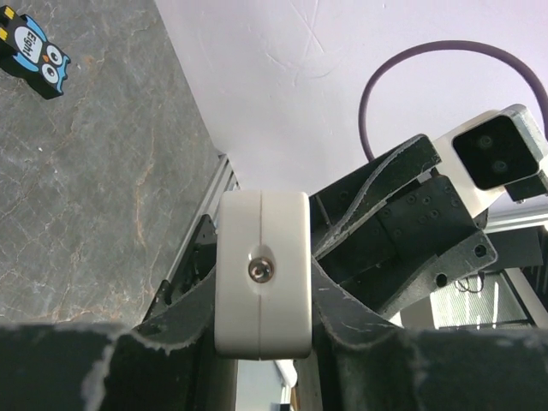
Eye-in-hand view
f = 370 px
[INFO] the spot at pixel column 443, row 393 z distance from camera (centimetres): 3.2
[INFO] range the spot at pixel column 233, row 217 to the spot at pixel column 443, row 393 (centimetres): 5.1
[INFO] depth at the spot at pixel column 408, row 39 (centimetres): 64.3
